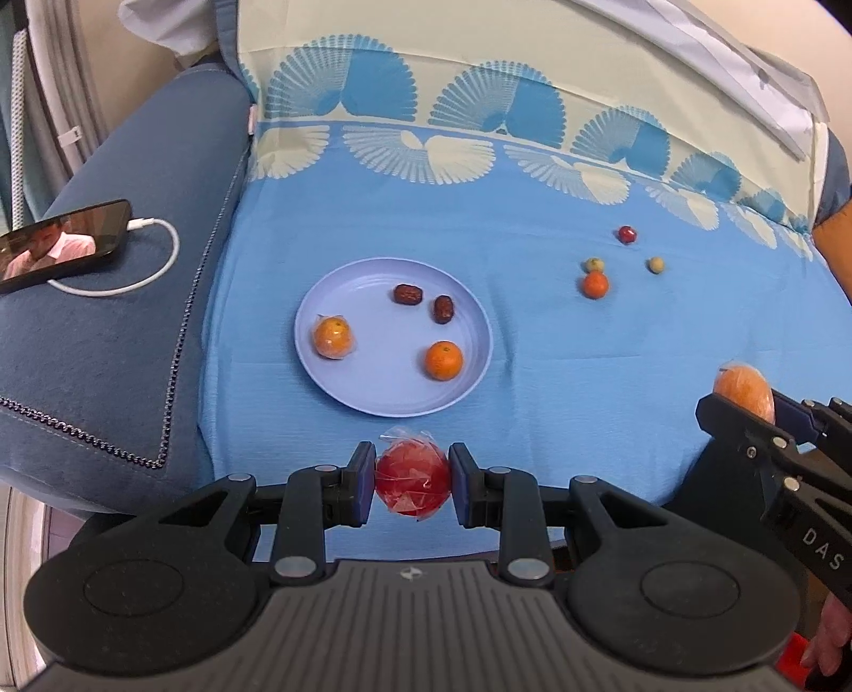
Q: Relative to the red fruit at <412, 474>, does the orange at <445, 359> belong to the foreground or the background of the shot?
A: the background
Q: Were both items moved onto the same ray from the camera without changing their distances, which would be the occluded one, the orange at <445, 359> or the red fruit at <412, 474>?
A: the orange
Q: When resizing the outline of the lilac plate at <379, 378> to match the red fruit at <412, 474>, would a scale factor above 1 be an error?
A: yes
